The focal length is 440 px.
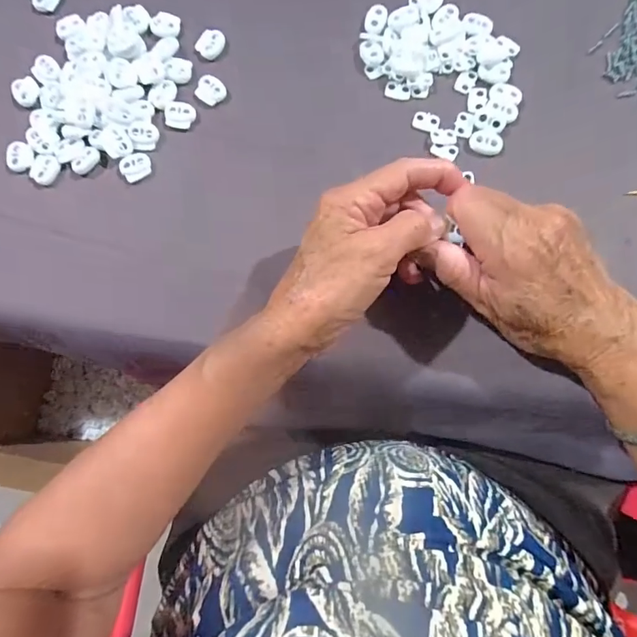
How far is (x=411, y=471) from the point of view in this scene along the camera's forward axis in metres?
0.304

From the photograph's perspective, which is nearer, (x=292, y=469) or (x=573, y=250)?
(x=573, y=250)

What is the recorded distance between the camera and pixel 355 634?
0.660ft

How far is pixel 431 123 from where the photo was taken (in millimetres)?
314

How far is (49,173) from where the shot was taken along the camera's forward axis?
0.321 metres

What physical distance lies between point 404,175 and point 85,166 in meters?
0.231

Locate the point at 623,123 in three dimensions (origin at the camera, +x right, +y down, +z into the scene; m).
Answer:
(0.318, -0.204, 0.458)

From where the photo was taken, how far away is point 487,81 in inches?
12.34

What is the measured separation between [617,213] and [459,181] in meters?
0.353

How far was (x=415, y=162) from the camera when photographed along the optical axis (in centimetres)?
24.2

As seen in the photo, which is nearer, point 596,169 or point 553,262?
point 553,262

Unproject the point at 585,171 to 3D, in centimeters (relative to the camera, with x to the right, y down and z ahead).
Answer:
(30.1, -16.6, 49.5)

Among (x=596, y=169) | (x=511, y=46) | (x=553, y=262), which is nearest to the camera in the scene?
(x=553, y=262)

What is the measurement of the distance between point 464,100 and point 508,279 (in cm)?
16.0

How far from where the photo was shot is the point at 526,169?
534mm

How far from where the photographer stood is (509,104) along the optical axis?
30.9 centimetres

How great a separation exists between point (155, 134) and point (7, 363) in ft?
2.019

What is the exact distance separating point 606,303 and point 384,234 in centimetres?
13.0

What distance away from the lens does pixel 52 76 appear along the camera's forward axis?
0.328 m

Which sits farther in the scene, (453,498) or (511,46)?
(511,46)

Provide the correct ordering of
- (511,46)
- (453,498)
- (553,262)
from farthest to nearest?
(511,46) → (453,498) → (553,262)

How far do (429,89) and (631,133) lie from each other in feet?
0.932

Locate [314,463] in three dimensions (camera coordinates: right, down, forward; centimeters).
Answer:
(-0.3, 11.2, 33.8)
